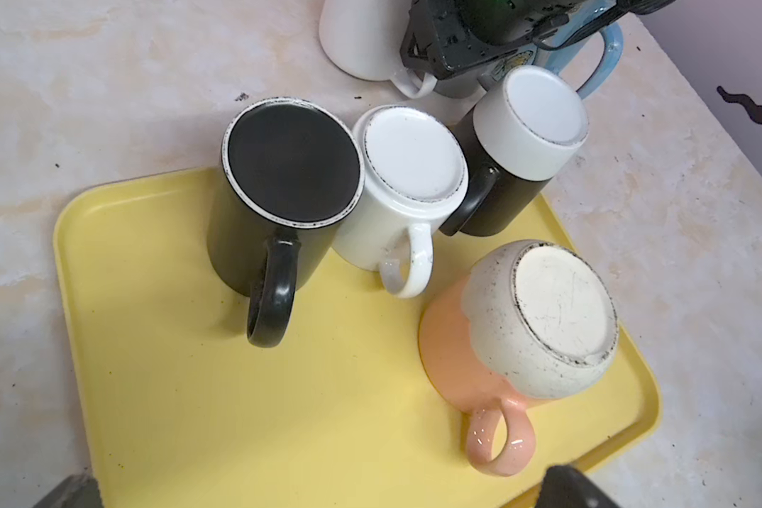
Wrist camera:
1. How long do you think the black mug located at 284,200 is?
11.8 cm
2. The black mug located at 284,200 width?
6.6 cm
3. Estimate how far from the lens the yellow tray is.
27.3 cm
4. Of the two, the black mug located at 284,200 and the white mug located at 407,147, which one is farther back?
the white mug
